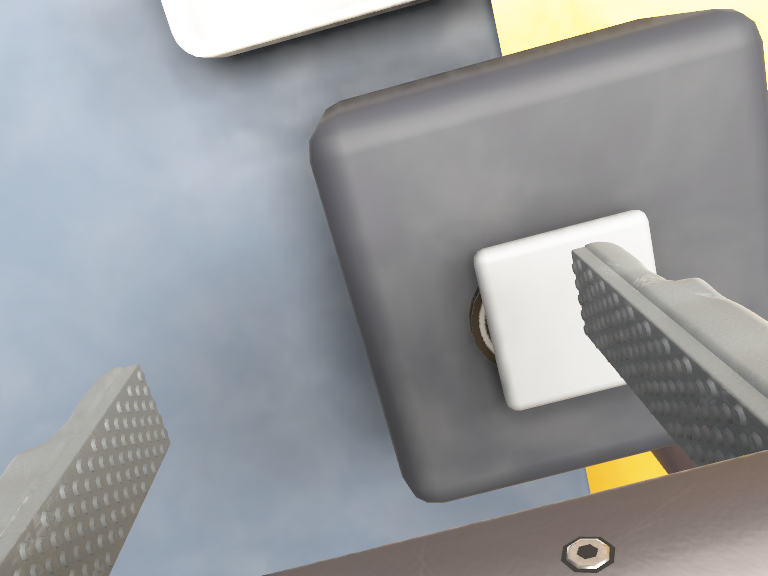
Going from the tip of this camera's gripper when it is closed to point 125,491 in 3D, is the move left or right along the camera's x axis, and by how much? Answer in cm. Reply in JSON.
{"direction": "left", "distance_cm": 5.1}

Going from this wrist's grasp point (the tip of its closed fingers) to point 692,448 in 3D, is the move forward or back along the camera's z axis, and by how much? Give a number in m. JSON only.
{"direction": "back", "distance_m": 0.059}

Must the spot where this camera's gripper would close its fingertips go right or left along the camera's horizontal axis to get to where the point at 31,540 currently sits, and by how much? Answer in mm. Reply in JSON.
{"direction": "left", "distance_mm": 53}

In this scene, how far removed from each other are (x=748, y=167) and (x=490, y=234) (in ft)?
0.298

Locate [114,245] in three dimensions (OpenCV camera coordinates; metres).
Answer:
(-0.128, -0.020, 0.345)

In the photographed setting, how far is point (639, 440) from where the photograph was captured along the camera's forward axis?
0.280 meters

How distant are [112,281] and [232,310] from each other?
0.192 ft

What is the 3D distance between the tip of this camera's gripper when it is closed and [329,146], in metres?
0.087

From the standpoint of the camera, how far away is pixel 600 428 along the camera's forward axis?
27.8 cm

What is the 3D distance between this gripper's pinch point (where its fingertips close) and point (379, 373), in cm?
8.9

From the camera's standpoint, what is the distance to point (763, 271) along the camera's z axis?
0.857ft

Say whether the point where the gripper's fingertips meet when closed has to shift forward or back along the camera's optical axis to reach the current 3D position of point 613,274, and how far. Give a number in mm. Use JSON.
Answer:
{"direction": "back", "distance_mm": 29}

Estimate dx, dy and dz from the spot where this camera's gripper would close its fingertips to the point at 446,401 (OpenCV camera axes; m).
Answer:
(0.028, 0.027, 0.086)

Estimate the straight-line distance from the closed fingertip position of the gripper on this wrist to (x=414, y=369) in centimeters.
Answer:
8.5

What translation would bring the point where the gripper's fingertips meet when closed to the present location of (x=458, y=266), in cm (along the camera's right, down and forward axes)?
(3.1, -2.3, 7.1)

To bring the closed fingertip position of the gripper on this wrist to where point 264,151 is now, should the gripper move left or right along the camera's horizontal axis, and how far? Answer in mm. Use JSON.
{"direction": "left", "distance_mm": 50}

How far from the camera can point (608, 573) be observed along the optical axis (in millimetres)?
62

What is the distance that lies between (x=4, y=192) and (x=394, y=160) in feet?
0.658

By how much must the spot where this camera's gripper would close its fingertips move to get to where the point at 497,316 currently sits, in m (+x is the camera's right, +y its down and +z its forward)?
(0.044, -0.006, 0.063)

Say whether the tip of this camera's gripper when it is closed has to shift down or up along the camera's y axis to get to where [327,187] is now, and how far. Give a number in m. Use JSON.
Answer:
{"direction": "up", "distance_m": 0.050}
